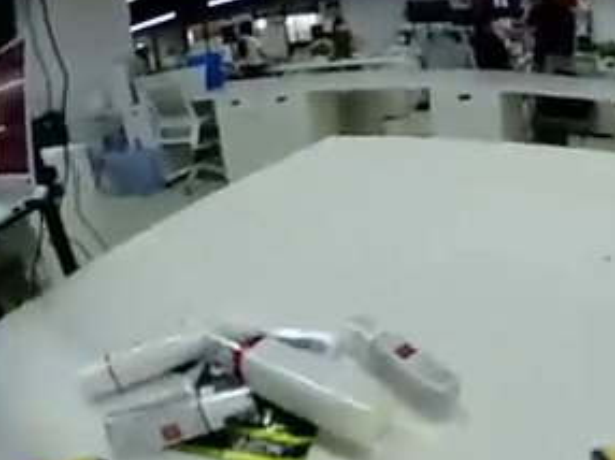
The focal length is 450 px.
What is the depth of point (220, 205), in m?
0.802
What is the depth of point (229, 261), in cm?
58.8
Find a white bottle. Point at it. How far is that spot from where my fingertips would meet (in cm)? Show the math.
Where the fingertips would meet: pixel (386, 443), depth ~ 12.8 cm
White bottle: pixel (317, 385), depth ~ 31.0 cm
Forward = object depth - fingertip depth = 31.0 - 12.8 = 18.2 cm
Right of the fingertips ~ -3.4 cm
Down from the fingertips ~ 3.4 cm
Distance = sqrt(forward**2 + right**2 + down**2) = sqrt(18.2**2 + (-3.4)**2 + 3.4**2) = 18.8 cm
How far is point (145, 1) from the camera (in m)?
4.653
